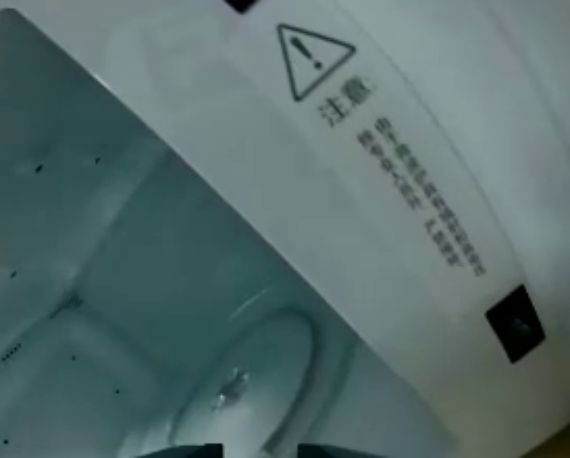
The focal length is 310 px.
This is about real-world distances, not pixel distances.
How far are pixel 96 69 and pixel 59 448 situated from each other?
0.31m

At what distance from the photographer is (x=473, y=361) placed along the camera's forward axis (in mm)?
63

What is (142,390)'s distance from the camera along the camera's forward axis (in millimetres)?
316

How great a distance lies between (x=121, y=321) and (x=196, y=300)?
10.1cm

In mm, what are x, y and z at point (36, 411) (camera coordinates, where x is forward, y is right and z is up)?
(203, -226, -157)

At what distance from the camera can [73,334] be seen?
0.30 m

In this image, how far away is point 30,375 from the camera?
222 mm

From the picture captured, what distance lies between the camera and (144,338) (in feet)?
1.06

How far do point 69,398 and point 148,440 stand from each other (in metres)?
0.09

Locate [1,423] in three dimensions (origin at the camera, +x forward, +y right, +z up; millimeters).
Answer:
(167, -236, -152)

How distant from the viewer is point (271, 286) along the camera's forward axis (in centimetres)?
29.4

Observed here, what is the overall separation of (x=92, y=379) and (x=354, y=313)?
343mm

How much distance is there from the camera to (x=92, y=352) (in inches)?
11.90

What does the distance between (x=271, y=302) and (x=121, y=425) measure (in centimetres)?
21.0

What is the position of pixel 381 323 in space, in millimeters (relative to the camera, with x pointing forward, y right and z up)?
(62, 20, -19)

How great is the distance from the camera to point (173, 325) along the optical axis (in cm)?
31.5

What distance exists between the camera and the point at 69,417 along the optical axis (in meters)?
0.23
